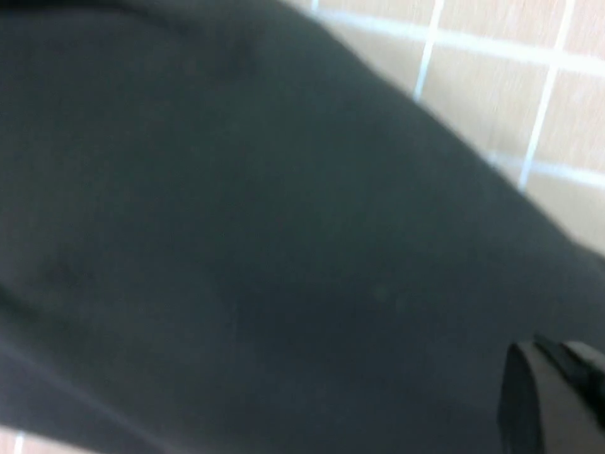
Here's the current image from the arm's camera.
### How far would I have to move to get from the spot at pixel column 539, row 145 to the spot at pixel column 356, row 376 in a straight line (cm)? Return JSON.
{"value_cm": 11.7}

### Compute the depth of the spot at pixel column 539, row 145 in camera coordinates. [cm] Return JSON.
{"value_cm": 22.0}

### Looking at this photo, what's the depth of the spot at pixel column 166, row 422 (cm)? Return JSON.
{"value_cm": 23.8}

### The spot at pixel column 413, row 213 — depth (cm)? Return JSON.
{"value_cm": 22.2}

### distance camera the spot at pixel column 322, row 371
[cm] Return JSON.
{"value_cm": 23.0}

